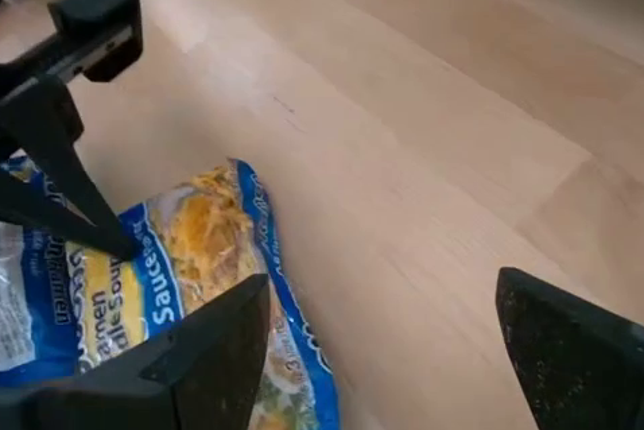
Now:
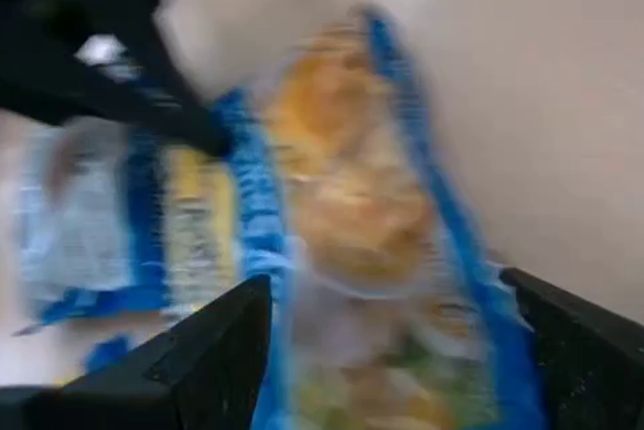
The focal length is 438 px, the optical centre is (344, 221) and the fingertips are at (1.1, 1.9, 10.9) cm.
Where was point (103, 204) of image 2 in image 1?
[4, 294]
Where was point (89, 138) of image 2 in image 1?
out of view
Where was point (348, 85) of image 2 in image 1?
[226, 218]
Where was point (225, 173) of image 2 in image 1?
[134, 272]
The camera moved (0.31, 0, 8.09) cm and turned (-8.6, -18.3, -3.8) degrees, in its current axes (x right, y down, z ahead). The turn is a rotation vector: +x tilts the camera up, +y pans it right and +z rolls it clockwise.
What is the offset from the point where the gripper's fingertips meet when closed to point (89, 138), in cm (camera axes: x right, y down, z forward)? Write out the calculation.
Same point in image 1: out of view, so can't triangulate
Depth by eye ≈ 18.2 cm
Right of the camera = (x - centre x) · depth / focal length = (89 - 344) · 18.2 / 438 = -10.6 cm
Down from the camera = (y - centre y) · depth / focal length = (138 - 221) · 18.2 / 438 = -3.4 cm
From the fingertips = (right, down, depth) - fingertips = (-10.6, -3.4, 18.2) - (1.1, 1.9, 10.9) = (-11.7, -5.3, 7.3) cm
Between the fingers? no
